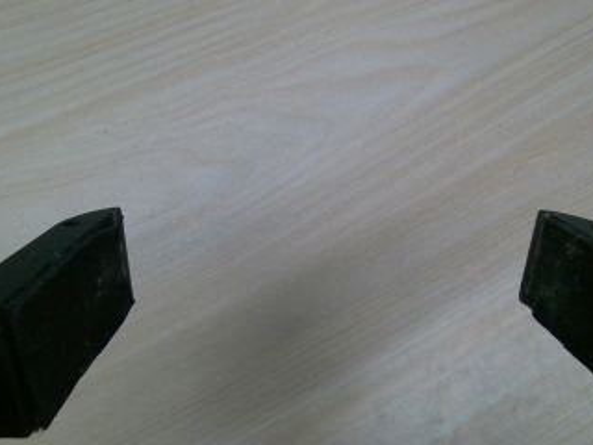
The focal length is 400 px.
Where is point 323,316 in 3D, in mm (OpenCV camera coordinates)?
(10, 36, 155)

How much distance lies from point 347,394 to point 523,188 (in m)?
0.114

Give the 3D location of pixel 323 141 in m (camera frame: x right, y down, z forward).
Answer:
(0.012, -0.035, 0.175)

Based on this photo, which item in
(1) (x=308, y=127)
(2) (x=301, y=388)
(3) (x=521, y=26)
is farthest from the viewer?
(3) (x=521, y=26)

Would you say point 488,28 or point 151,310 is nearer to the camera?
point 151,310

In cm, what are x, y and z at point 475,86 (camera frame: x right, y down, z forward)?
(8.3, -6.3, 18.6)

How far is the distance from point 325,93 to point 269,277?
0.086 metres

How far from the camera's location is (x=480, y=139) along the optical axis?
0.586 ft

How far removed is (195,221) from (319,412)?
0.087 meters

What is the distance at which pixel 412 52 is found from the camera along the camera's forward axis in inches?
7.45

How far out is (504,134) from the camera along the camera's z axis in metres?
0.180

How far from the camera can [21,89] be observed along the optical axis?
0.573ft

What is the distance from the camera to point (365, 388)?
14.9 cm

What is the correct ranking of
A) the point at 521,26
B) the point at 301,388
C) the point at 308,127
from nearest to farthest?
1. the point at 301,388
2. the point at 308,127
3. the point at 521,26

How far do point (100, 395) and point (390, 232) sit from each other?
4.92 inches

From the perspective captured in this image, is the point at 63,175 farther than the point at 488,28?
No

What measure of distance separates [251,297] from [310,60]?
11.1 centimetres

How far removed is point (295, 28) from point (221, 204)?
0.093 metres

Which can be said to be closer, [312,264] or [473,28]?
[312,264]

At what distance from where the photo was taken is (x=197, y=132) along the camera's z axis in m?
0.173

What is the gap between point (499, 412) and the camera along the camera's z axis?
0.486 ft

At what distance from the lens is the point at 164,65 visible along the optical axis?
18.1cm

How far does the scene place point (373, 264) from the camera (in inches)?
6.34
